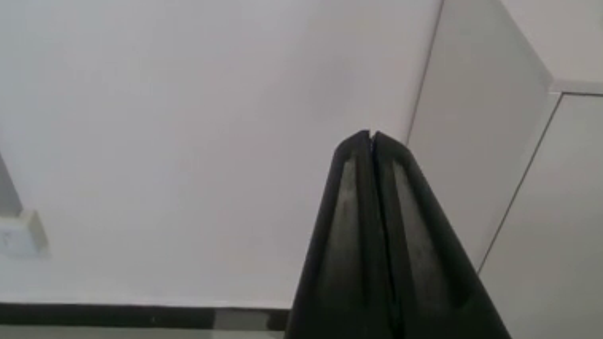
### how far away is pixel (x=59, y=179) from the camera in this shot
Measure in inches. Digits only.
20.4

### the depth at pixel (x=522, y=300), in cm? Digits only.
34.5

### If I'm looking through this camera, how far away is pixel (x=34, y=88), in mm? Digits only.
453

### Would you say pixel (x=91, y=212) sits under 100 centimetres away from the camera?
yes

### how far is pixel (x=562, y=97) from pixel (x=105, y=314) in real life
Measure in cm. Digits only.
59.8

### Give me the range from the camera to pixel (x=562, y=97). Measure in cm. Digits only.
23.1

